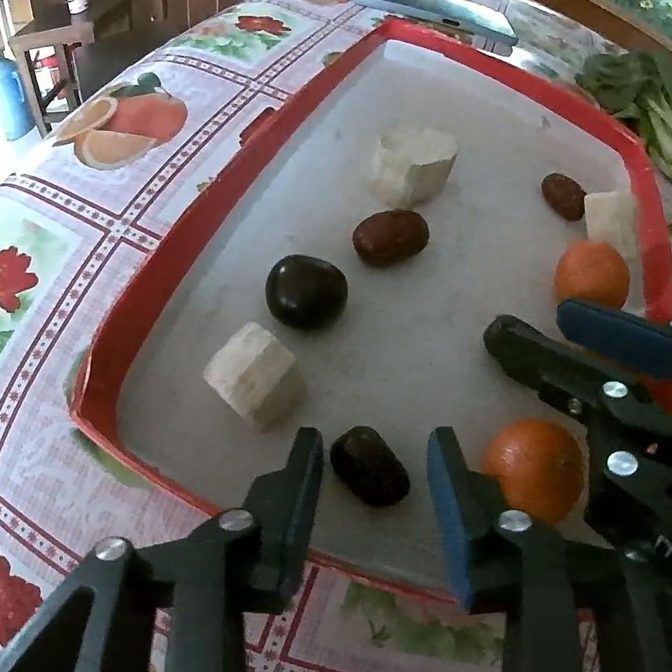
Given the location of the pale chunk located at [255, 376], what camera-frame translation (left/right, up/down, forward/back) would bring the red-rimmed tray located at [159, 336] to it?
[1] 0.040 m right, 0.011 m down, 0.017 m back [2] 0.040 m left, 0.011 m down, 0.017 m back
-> [1]
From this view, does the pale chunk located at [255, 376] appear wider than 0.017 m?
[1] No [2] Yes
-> [2]
